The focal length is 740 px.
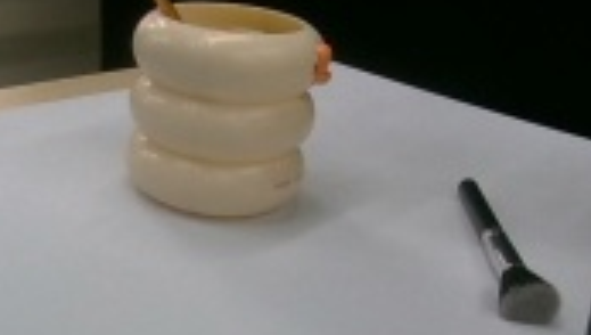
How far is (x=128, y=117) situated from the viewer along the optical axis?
0.529m

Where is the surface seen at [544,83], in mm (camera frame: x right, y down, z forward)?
(348, -116, 1171)

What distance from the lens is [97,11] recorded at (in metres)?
2.012

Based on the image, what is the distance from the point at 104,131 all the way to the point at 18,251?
17.6 cm

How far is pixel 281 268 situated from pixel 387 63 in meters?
1.059

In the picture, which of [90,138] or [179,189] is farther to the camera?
[90,138]

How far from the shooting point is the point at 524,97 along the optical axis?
1197 millimetres

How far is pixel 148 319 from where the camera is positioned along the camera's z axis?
302mm

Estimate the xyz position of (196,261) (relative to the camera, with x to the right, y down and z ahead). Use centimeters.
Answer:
(-4.8, 4.5, 35.5)

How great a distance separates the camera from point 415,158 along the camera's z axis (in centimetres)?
54.2

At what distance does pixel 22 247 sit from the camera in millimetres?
338

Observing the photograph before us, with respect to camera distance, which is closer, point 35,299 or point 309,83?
point 35,299

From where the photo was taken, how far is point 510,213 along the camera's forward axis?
475mm

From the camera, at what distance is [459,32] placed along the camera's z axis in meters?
1.271

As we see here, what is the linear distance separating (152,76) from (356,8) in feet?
3.552

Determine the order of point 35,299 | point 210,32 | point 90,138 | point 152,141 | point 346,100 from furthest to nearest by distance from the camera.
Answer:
point 346,100 > point 90,138 > point 152,141 > point 210,32 > point 35,299

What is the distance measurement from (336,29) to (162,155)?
3.649 ft

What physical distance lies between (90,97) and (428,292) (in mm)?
315

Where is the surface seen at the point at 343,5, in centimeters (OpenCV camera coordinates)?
(7.9, -29.7, 144.6)

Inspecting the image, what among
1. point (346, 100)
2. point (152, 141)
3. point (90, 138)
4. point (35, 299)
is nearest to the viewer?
point (35, 299)

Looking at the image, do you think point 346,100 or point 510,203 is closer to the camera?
point 510,203

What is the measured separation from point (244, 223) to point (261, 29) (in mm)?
115

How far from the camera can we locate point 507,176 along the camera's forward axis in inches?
21.03
